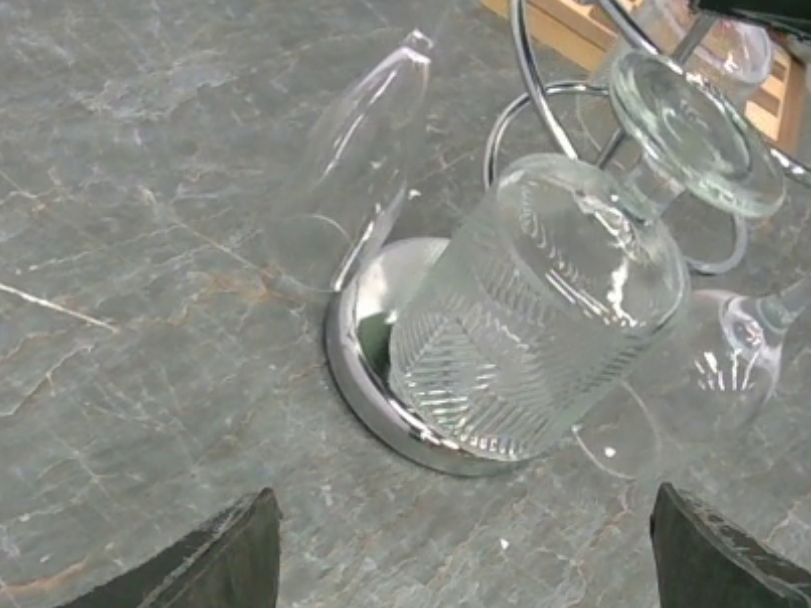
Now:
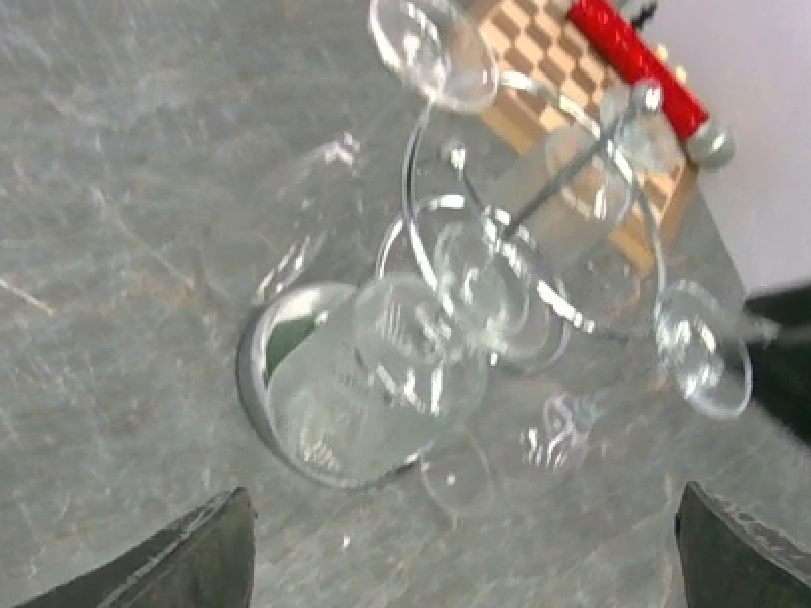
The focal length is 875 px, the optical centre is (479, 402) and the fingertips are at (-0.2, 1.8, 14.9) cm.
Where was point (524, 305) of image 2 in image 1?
[737, 144]
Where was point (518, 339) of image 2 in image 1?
[751, 184]
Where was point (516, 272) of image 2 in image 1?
[716, 105]
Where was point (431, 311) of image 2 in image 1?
[599, 189]
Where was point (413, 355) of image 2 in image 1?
[579, 247]
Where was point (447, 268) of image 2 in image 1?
[639, 102]
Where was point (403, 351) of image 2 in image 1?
[564, 245]
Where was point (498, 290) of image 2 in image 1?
[700, 131]
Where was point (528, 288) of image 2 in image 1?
[734, 125]
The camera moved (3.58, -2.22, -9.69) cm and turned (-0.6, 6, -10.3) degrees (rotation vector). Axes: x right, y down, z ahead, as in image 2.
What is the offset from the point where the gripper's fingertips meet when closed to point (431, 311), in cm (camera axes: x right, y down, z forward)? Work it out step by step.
In image 1: (599, 189)
Lens distortion: small
Corrected for the turn = (599, 189) rotated by (0.6, -6, 10.3) degrees = (544, 198)
Disparity in x = 544 - 431 = 113 px
Pixels from centre = 544 - 479 = 65 px
Depth = (focal length * move right - pixels from centre * move ahead) / disparity = (875 * 3.58 - 65 * (-9.69)) / 113 = (3132.5 - (-629.85)) / 113 = 3762.35 / 113 = 33.3 cm
Right of the camera = (x - centre x) * depth / focal length = (431 - 479) * 33.3 / 875 = -1.8 cm
Down from the camera = (y - centre y) * depth / focal length = (311 - 402) * 33.3 / 875 = -3.5 cm
Offset = (right, down, depth) - fingertips = (-1.8, -3.5, 33.3) - (-0.2, 1.8, 14.9) = (-1.6, -5.3, 18.4) cm
Between the fingers? no
